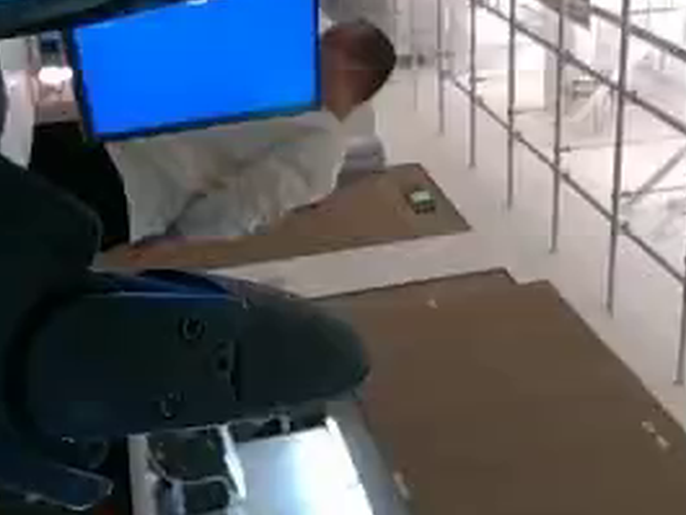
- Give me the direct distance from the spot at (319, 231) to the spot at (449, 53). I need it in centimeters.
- about 126.3 centimeters
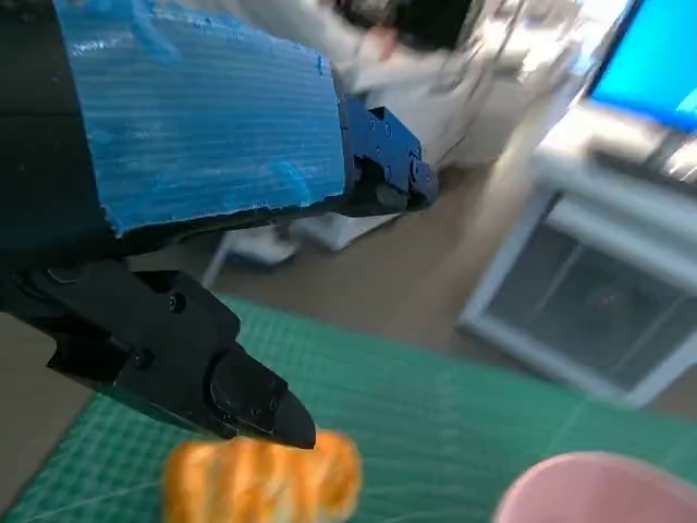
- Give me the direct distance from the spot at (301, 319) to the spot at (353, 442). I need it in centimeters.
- about 12.6 centimeters
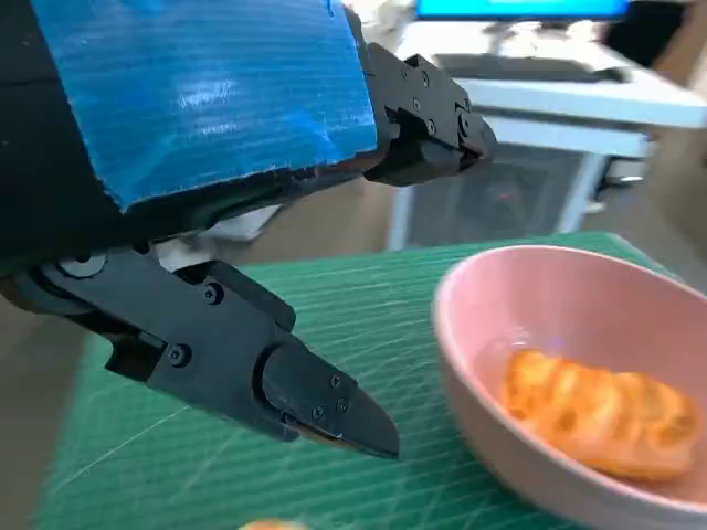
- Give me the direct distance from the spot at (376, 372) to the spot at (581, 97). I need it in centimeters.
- about 93.7 centimeters
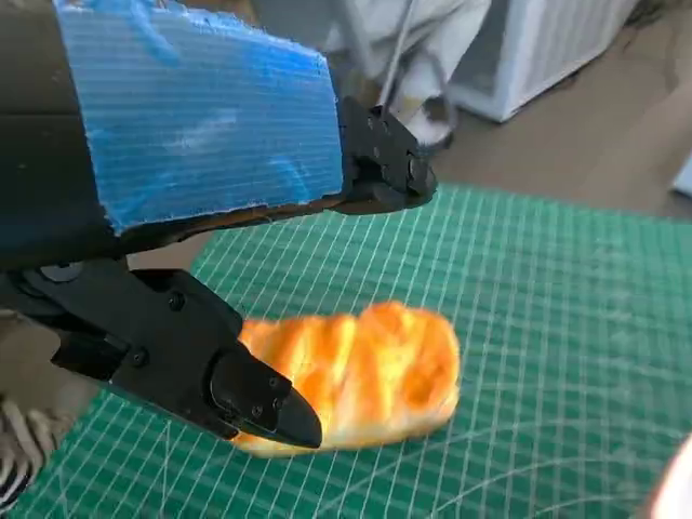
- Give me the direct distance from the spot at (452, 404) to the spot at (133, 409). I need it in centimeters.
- about 16.3 centimeters
